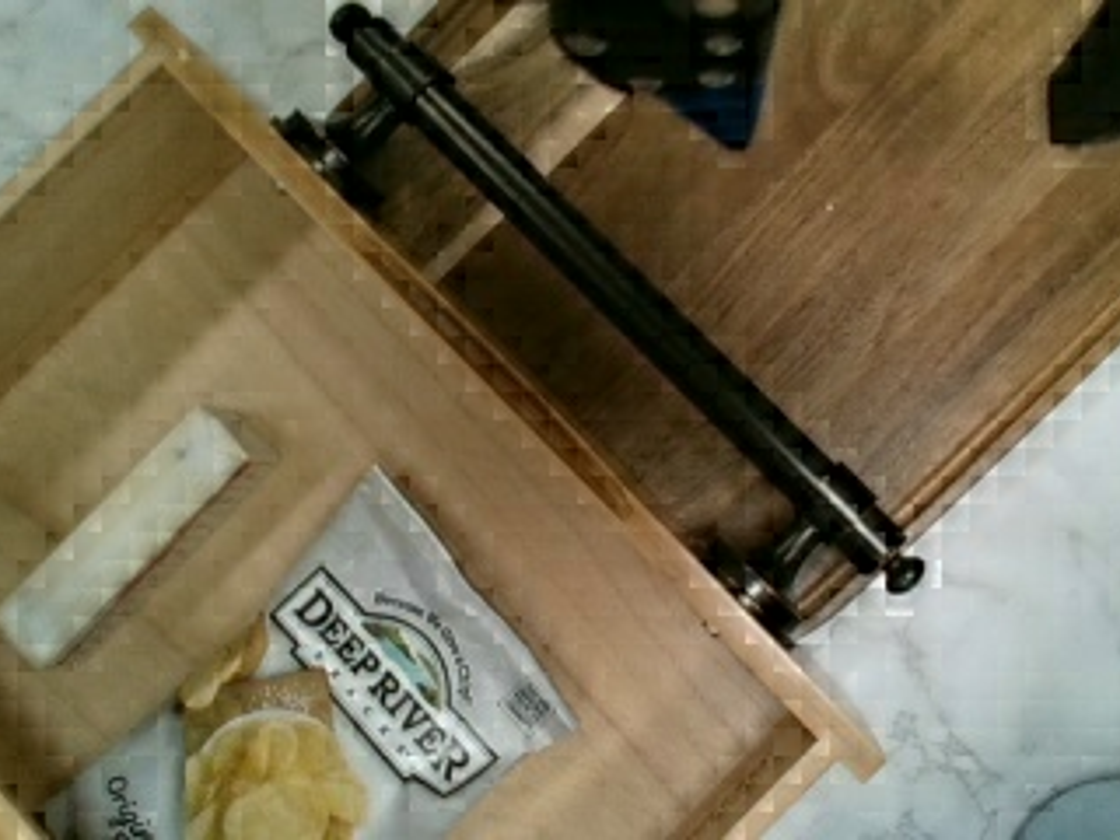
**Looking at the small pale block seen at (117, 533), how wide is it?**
3 cm

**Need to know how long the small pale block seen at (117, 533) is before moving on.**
Best guess, 11 cm.

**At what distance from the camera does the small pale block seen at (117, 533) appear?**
It's about 42 cm away.

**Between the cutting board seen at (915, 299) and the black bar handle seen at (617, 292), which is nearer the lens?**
Going with the black bar handle.

